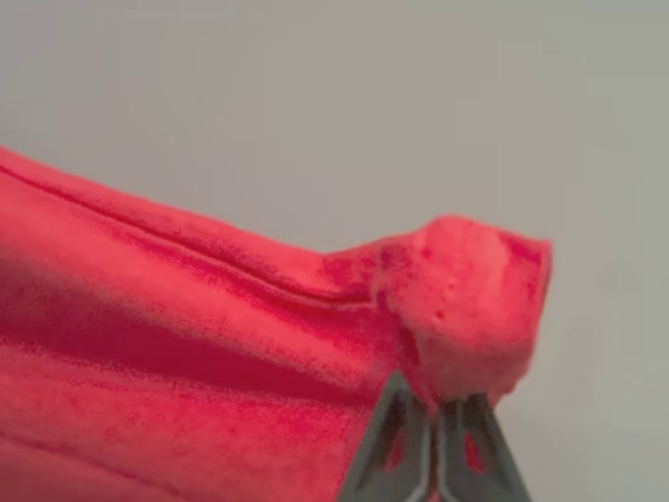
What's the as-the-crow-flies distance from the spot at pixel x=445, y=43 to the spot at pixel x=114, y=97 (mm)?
148
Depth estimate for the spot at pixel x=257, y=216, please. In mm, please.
271
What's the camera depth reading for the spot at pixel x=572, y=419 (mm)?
307
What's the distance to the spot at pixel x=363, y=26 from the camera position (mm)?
226
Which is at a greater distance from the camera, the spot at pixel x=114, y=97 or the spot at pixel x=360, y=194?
spot at pixel x=114, y=97
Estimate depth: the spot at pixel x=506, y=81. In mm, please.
214
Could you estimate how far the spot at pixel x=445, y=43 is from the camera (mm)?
218
